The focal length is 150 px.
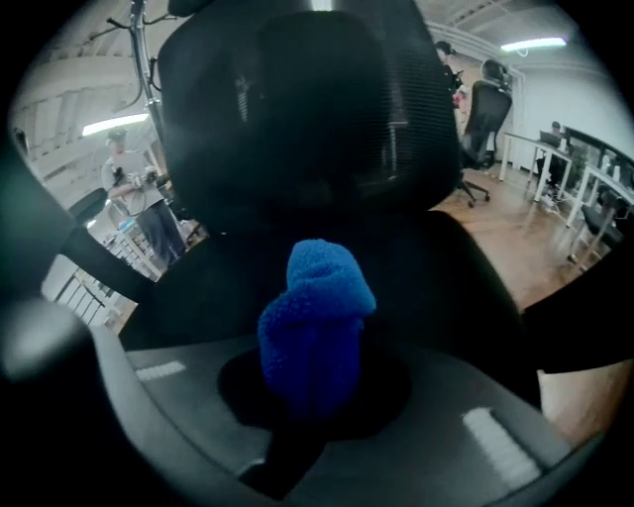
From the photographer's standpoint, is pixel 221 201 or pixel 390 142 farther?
pixel 221 201

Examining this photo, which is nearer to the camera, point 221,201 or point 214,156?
point 214,156

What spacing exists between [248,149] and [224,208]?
0.429 ft

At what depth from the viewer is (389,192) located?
0.607 ft

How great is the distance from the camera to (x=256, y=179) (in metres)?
0.193

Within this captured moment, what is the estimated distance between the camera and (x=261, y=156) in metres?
0.165

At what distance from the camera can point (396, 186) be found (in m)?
0.176

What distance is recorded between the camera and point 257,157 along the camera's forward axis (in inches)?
6.56

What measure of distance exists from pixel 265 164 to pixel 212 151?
0.273 feet

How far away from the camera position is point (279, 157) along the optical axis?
166mm

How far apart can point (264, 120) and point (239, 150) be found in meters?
0.053

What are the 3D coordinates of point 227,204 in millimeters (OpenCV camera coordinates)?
(-164, -85, 236)

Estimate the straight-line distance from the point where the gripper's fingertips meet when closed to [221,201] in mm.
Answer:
253

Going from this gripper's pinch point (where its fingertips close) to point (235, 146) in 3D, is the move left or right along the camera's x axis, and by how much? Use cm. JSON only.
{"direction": "left", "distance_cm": 10.1}

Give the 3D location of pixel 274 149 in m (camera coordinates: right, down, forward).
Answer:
(-0.054, -0.125, 0.157)

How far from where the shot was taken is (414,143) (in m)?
0.128

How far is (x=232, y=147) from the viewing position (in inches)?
6.08

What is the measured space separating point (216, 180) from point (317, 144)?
16.8cm

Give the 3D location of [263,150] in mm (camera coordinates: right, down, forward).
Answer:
(-70, -126, 158)

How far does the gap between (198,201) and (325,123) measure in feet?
0.869

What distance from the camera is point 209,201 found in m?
0.233

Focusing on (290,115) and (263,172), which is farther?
(263,172)

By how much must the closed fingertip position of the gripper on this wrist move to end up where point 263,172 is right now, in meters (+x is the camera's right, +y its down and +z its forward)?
(-0.070, -0.162, 0.077)

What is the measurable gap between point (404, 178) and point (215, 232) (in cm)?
37.7
